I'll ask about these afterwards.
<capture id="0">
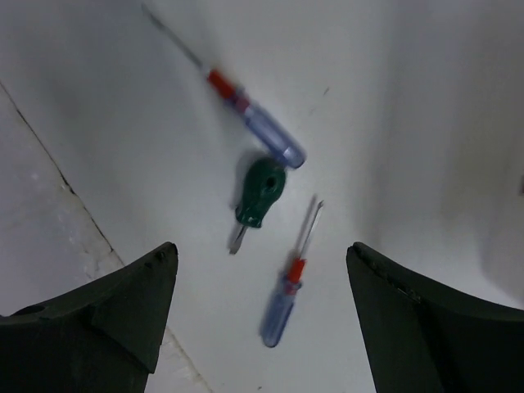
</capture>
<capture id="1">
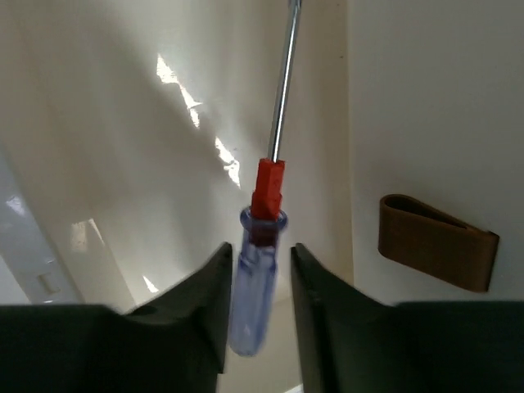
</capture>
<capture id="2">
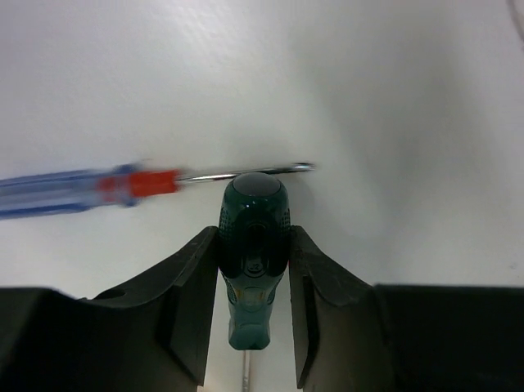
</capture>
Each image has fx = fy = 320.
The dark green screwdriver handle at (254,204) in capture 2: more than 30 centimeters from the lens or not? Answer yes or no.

no

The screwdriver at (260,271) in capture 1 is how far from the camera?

~12.2 centimeters

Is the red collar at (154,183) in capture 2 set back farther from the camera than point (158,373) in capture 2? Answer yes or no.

yes

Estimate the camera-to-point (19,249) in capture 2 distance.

~18.5 centimeters

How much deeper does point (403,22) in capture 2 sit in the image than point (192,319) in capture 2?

~3.4 centimeters

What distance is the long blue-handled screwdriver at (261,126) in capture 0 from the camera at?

~25.5 centimeters

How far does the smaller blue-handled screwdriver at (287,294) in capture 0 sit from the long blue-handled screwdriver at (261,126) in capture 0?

~16.3 centimeters

